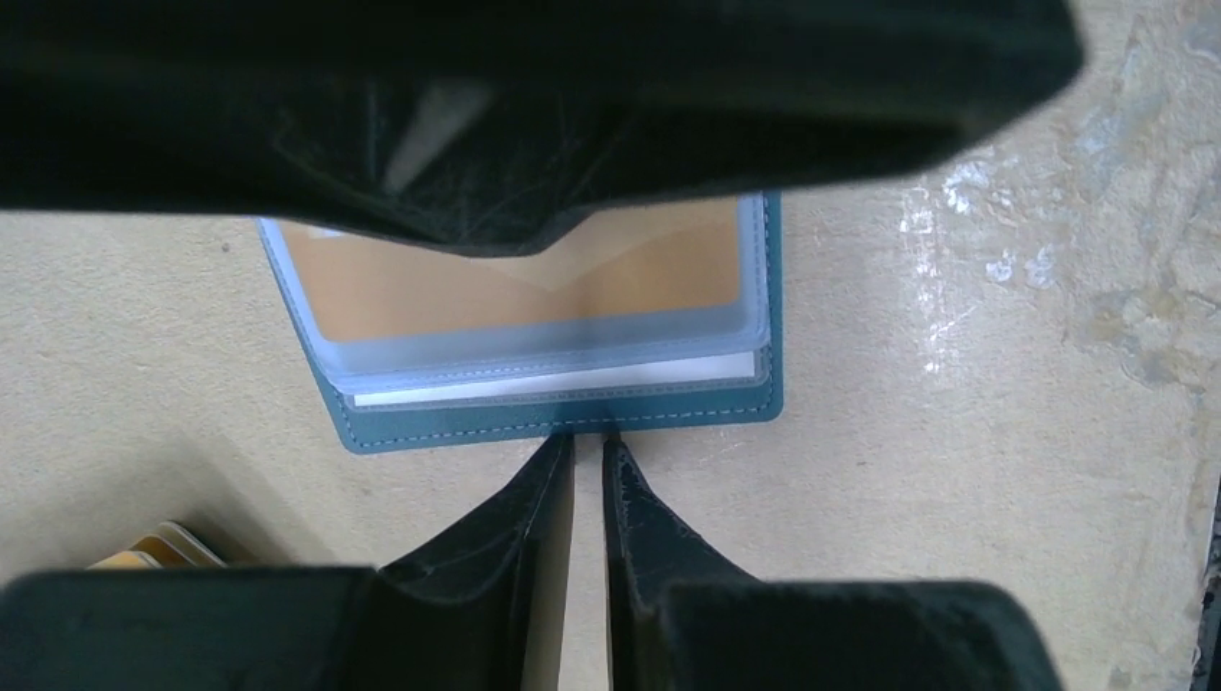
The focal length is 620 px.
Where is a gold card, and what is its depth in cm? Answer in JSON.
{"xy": [647, 259], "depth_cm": 12.1}
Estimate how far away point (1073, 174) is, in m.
0.12
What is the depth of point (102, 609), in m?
0.03
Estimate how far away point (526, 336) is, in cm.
13.0
